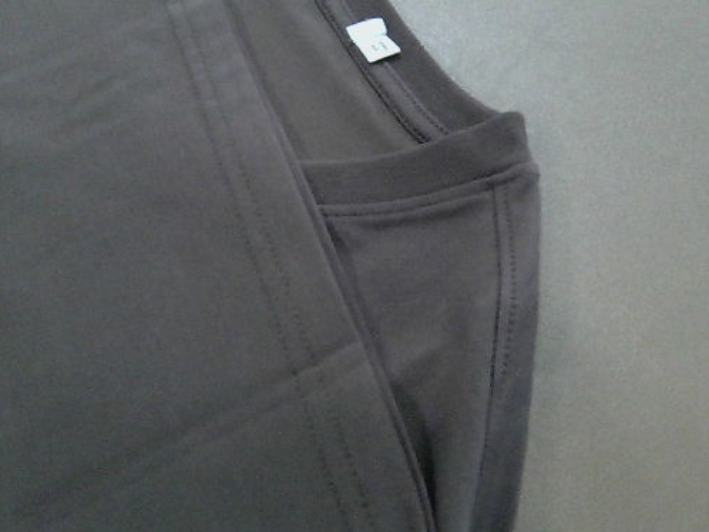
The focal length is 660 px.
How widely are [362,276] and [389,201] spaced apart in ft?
0.087

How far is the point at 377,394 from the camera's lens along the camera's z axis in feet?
0.579

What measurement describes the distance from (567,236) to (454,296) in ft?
0.125

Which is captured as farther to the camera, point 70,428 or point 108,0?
point 108,0

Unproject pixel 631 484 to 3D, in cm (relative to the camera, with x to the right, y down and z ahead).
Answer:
(6.8, 5.4, 16.1)

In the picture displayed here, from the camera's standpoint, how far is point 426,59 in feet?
0.735

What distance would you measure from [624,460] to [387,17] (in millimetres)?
165

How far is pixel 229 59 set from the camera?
23.5 cm

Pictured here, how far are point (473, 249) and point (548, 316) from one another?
0.029m

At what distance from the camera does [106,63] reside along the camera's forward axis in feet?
0.791

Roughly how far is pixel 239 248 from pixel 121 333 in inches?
1.65

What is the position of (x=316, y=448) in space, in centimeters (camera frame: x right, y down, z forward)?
(-1.0, 4.8, 17.2)

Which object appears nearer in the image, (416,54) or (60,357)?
(60,357)

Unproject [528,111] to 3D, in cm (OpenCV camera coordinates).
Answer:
(5.7, -5.0, 21.2)

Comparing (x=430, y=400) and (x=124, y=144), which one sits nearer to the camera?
(x=430, y=400)

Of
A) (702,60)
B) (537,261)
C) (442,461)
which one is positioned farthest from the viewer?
(702,60)

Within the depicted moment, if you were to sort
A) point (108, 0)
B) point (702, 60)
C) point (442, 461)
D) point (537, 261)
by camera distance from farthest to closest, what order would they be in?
point (108, 0)
point (702, 60)
point (537, 261)
point (442, 461)

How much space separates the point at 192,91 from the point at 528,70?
11.5 centimetres

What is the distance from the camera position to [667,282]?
0.182 metres

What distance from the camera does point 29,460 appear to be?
0.592 feet

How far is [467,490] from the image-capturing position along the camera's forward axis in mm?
163

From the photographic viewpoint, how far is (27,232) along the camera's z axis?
21.3 cm

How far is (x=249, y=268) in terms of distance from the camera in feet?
0.648
